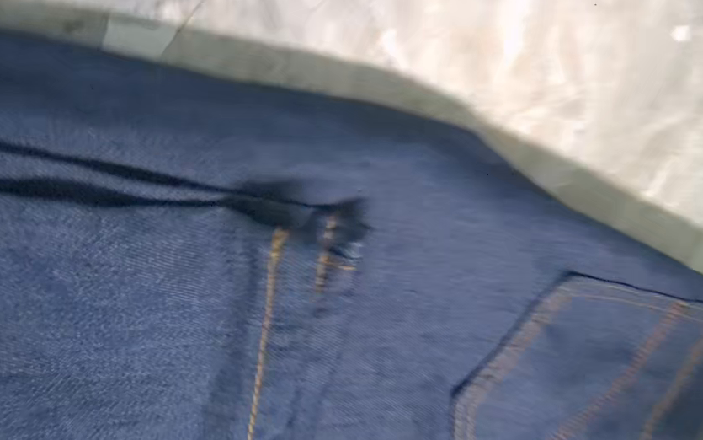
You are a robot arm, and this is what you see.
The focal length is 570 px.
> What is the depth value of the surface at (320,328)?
21.8 cm from the camera.
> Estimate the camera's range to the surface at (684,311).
Looks like 27.3 cm.
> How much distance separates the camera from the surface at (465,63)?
Approximately 22.7 cm.
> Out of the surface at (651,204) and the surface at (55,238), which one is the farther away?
The surface at (651,204) is further away.
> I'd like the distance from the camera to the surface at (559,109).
24.9 cm.
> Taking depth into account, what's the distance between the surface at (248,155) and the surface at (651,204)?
Straight line: 21.3 cm.
